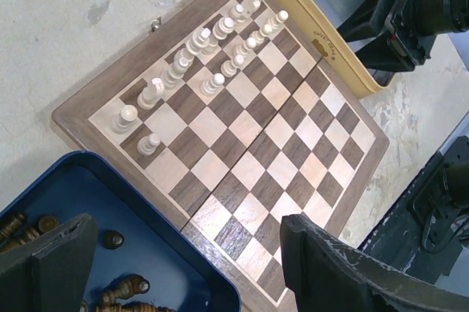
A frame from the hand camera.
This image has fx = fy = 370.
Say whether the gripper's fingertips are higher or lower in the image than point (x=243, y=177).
Lower

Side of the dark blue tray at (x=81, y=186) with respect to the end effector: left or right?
Left

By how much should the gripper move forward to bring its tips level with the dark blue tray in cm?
11.1 cm

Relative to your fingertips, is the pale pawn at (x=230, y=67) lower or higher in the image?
Higher

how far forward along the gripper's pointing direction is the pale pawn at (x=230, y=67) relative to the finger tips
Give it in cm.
23.7 cm

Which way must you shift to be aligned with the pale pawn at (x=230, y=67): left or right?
Right

